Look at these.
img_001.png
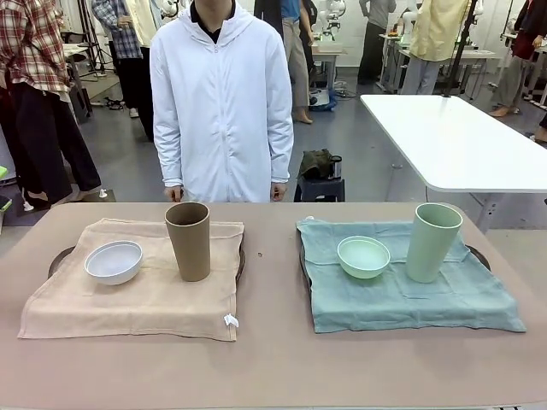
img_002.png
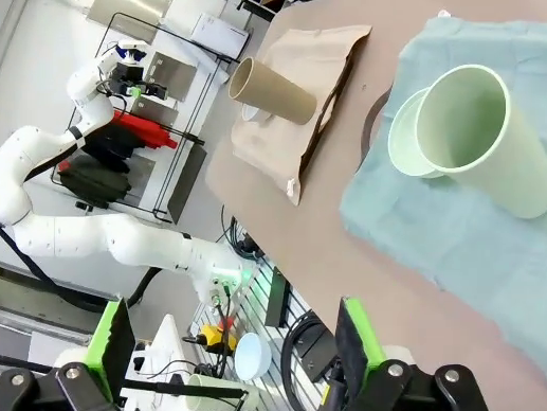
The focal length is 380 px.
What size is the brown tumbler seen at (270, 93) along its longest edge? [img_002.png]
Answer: about 17.1 cm
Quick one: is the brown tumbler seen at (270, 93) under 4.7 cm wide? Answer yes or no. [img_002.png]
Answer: no
